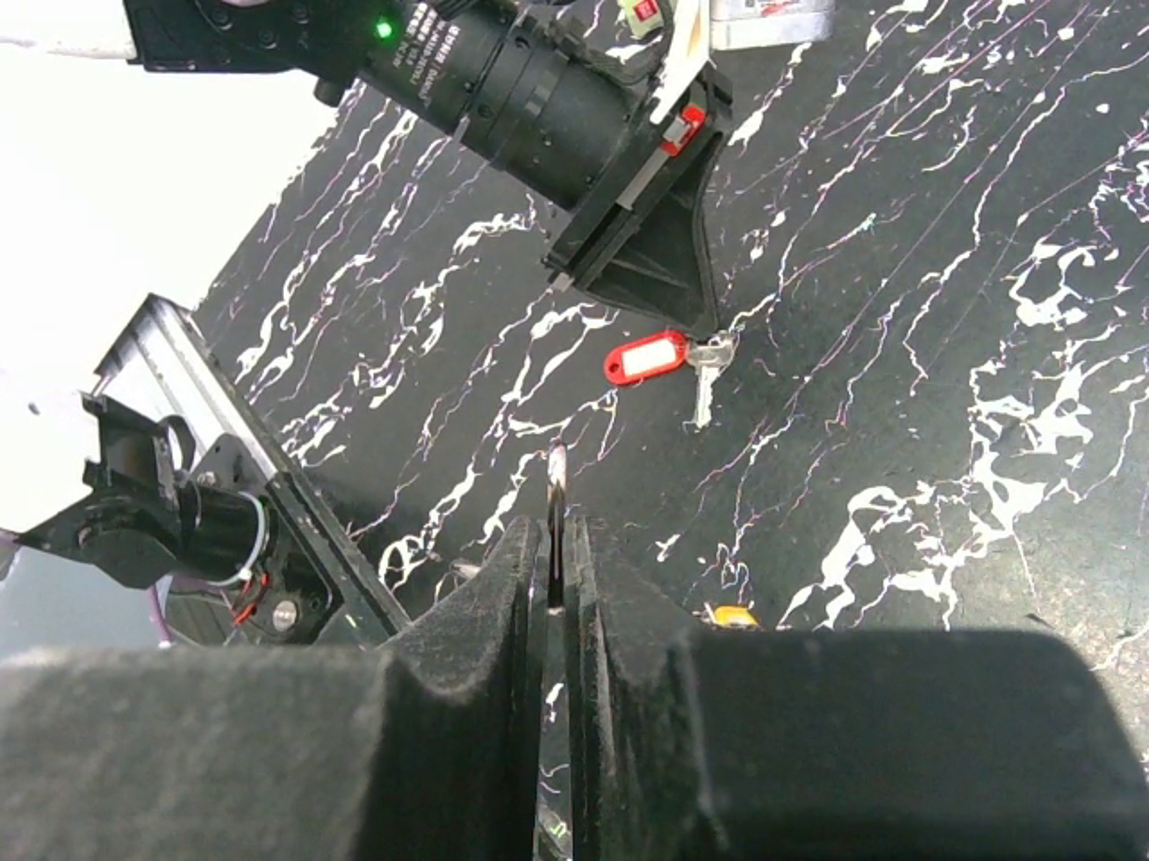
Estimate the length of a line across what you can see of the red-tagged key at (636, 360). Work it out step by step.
True size ≈ 4.9 cm
Edge pixels: (606, 371), (688, 344)
Size in pixels = √((688 − 606)² + (371 − 344)²) = 86 px
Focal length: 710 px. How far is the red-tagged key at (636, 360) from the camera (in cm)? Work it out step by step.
Depth = focal length × true size ÷ size in pixels = 710 × 4.9 ÷ 86 = 40.5 cm
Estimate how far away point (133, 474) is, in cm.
38.3
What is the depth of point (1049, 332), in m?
0.297
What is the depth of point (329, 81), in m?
0.245
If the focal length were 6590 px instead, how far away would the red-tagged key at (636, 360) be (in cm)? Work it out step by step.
Depth = focal length × true size ÷ size in pixels = 6590 × 4.9 ÷ 86 = 375.5 cm
